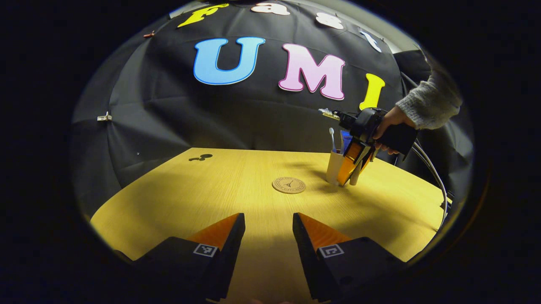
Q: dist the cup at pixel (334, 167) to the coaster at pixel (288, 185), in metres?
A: approx 0.153 metres
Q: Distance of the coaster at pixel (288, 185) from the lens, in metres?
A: Looks like 0.368 metres.
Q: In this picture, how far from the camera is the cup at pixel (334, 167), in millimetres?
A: Its depth is about 380 millimetres.
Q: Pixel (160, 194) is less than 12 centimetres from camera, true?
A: no
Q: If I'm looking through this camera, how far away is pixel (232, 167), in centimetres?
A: The camera is 46.1 centimetres from pixel (232, 167).
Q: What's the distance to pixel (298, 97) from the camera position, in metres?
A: Looks like 0.570 metres.
